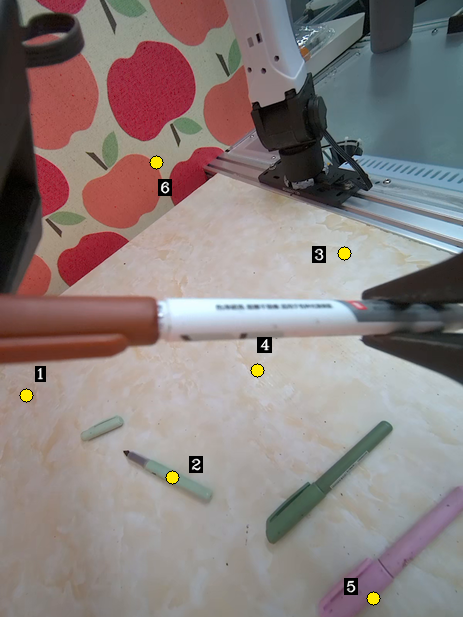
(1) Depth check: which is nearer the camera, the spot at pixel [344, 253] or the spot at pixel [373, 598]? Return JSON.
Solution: {"result": "spot at pixel [373, 598]"}
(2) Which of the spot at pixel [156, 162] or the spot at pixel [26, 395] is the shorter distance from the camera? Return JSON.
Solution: {"result": "spot at pixel [26, 395]"}
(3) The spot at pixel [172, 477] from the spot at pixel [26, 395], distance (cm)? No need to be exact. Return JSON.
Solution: {"result_cm": 34}
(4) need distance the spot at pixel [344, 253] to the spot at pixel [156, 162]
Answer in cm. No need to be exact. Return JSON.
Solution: {"result_cm": 50}
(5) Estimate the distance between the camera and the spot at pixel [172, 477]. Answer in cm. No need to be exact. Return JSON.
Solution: {"result_cm": 27}
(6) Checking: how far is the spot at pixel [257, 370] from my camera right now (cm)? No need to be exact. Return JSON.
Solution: {"result_cm": 31}
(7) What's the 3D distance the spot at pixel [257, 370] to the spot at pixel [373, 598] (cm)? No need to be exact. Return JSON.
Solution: {"result_cm": 20}
